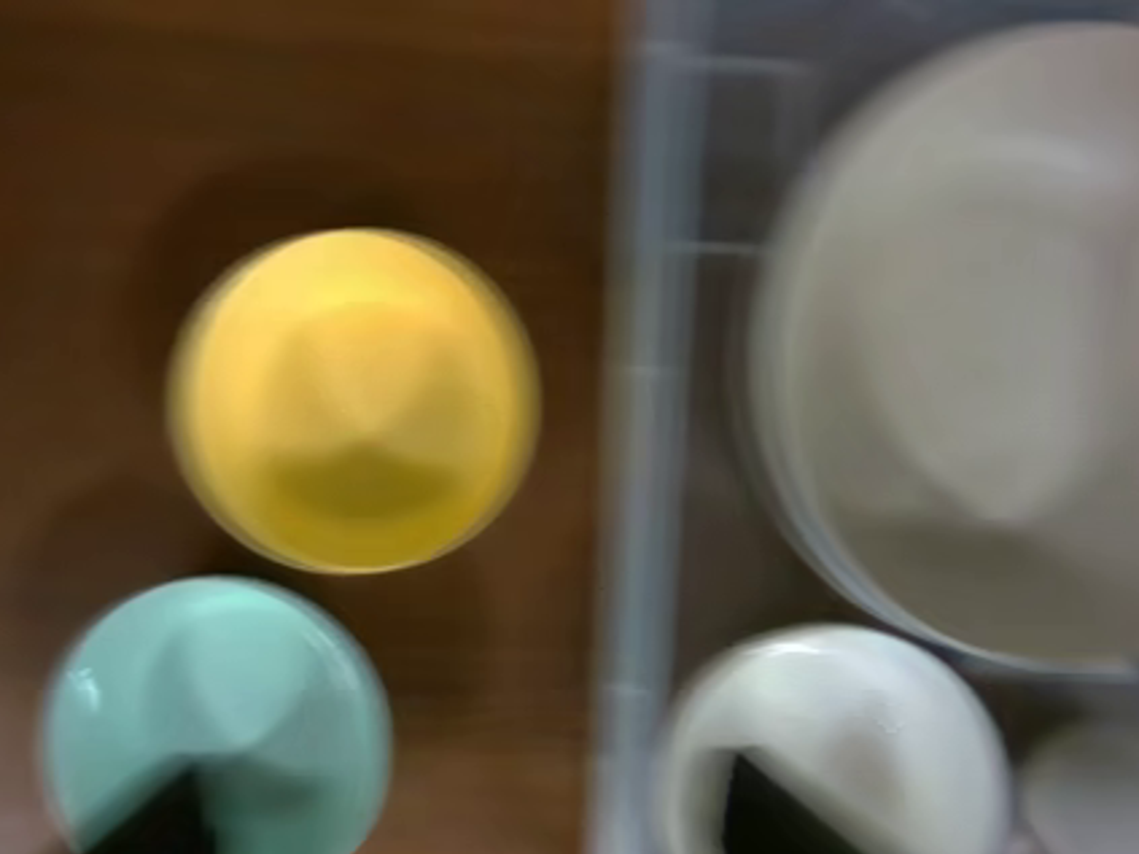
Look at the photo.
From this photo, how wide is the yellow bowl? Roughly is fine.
0.14 m.
